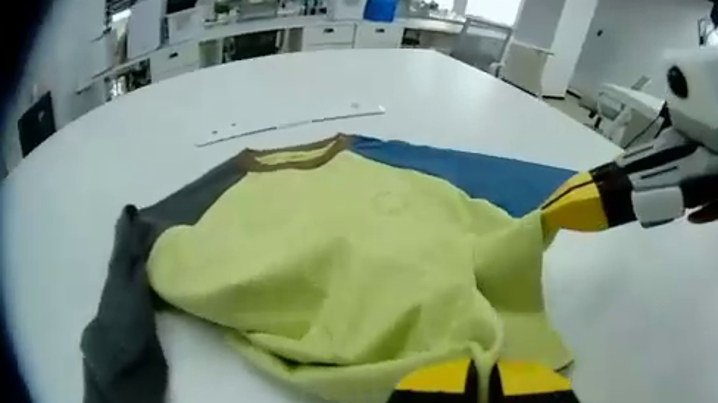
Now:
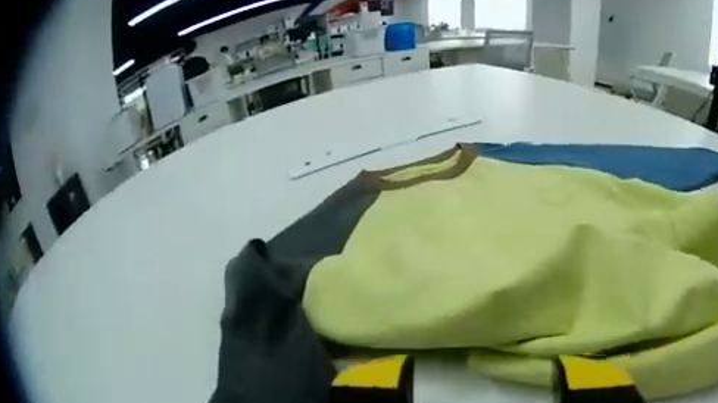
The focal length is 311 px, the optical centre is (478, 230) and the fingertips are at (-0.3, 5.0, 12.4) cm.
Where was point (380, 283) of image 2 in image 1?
[188, 254]
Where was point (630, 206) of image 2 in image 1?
[460, 225]
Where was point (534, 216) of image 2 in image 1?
[352, 220]
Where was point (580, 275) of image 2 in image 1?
[321, 285]
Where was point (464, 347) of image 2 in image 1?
[220, 324]
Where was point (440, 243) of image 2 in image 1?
[254, 229]
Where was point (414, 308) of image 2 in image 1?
[197, 280]
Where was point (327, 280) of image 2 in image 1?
[166, 243]
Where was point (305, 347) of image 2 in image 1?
[137, 296]
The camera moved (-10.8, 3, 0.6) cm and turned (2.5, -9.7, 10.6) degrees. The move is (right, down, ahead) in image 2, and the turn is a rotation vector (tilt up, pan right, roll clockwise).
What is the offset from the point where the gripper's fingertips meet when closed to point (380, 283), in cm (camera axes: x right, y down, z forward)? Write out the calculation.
Same point in image 1: (188, 254)
Lens distortion: too large to triangulate
Depth ~ 16.2 cm
Right of the camera ~ -5.4 cm
Down from the camera ~ 2.9 cm
From the fingertips = (right, down, depth) - fingertips = (-5.4, 2.9, 16.2) - (-0.3, 5.0, 12.4) = (-5.1, -2.1, 3.8) cm
Is that point where the fingertips would close? no
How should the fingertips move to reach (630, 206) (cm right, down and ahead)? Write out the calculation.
Same point in image 1: (460, 225)
Lens distortion: too large to triangulate
Depth ~ 26.7 cm
Right of the camera ~ 14.2 cm
Down from the camera ~ -2.3 cm
From the fingertips = (right, down, depth) - fingertips = (14.2, -2.3, 26.7) - (-0.3, 5.0, 12.4) = (14.5, -7.3, 14.3) cm
Is that point where the fingertips would close? no
